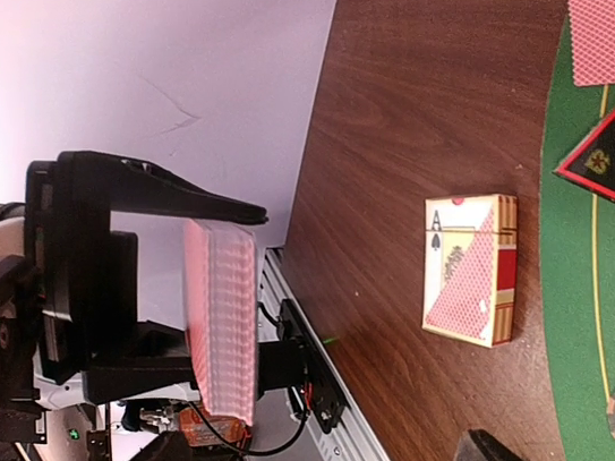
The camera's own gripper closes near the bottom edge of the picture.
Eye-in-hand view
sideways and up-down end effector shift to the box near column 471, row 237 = right by 9.3 cm, up by 0.6 cm
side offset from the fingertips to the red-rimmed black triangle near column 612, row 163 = right by 13.8 cm
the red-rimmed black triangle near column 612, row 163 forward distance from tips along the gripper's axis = 8.5 cm
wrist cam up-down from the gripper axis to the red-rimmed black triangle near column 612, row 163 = up by 6.9 cm
